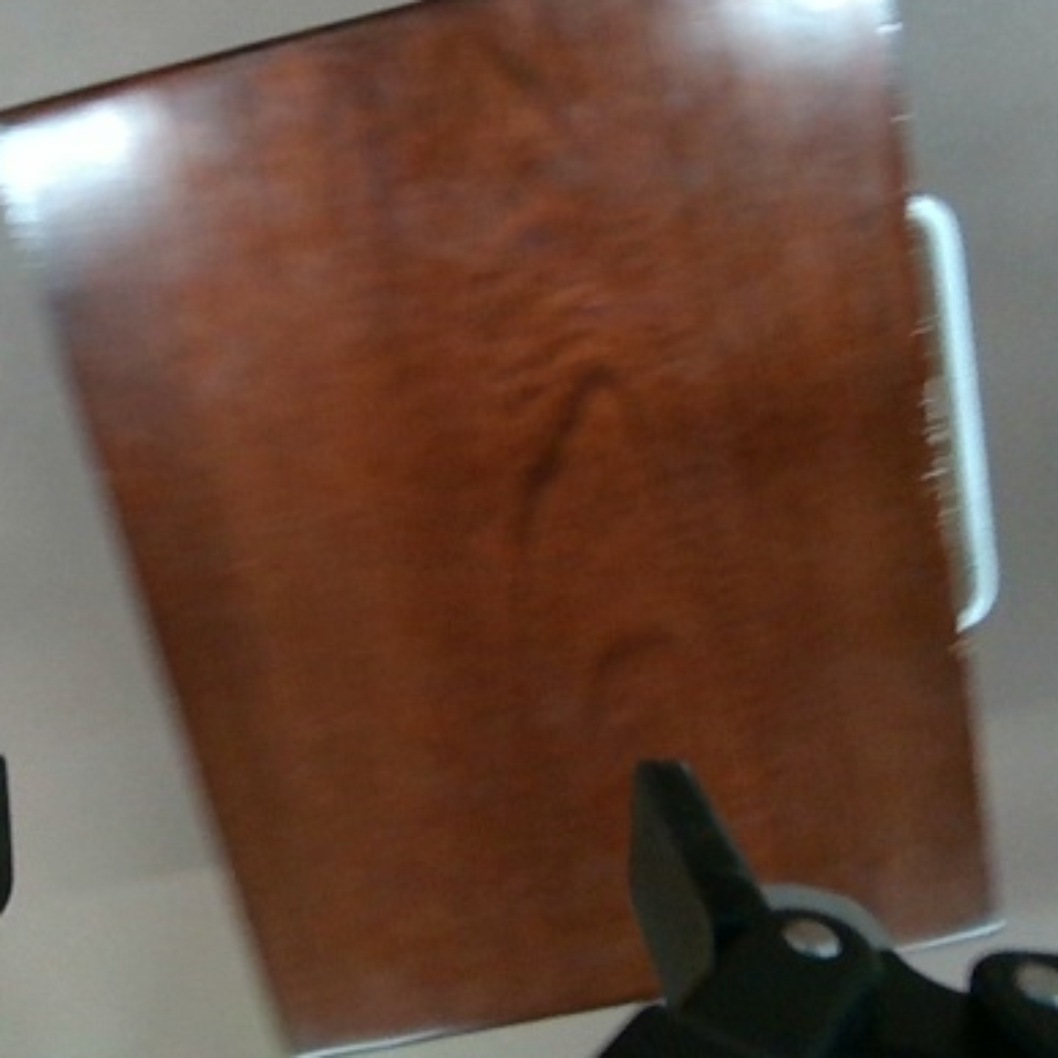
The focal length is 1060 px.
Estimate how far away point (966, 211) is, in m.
0.510
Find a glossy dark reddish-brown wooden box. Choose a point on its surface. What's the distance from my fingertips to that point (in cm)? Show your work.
Where the fingertips would meet: at (319, 814), depth ≈ 16.4 cm
Glossy dark reddish-brown wooden box: at (490, 313), depth ≈ 31.8 cm
Ahead = object depth − fingertip depth = 31.8 − 16.4 = 15.4 cm
Right of the fingertips ≈ 4.2 cm
Down from the fingertips ≈ -9.2 cm
Straight-line distance = √(ahead² + right² + down²) = √(15.4² + 4.2² + (-9.2)²) = 18.4 cm
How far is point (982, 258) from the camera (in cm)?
51.5
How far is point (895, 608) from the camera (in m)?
0.336
